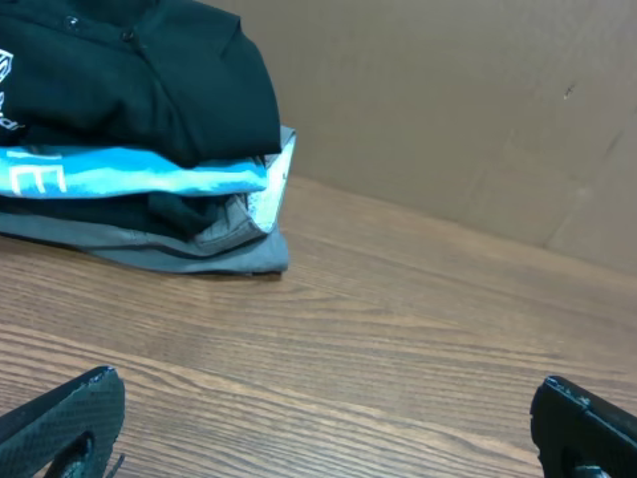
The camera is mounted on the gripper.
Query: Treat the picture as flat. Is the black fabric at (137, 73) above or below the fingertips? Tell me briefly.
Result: In the picture, the black fabric at (137, 73) is above the fingertips.
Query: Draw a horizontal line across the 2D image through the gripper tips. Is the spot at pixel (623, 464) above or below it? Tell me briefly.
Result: The spot at pixel (623, 464) appears below the gripper tips in the 2D image.
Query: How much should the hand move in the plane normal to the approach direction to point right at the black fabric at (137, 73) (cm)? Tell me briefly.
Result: Go 14.1 centimeters left and 4.4 centimeters up.
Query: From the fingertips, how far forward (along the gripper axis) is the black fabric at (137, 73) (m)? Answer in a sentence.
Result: The forward offset of the black fabric at (137, 73) from the gripper's fingertips along the gripper's pointing direction is 0.259 meters.
